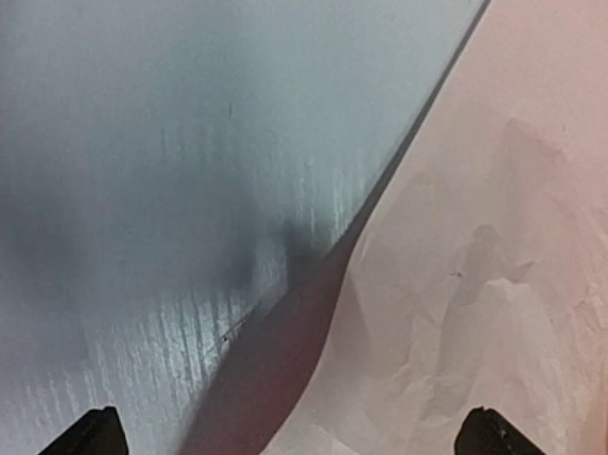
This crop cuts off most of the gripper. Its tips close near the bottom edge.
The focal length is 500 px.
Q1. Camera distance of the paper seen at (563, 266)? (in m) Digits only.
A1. 0.179

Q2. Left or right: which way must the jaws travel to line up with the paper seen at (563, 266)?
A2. right

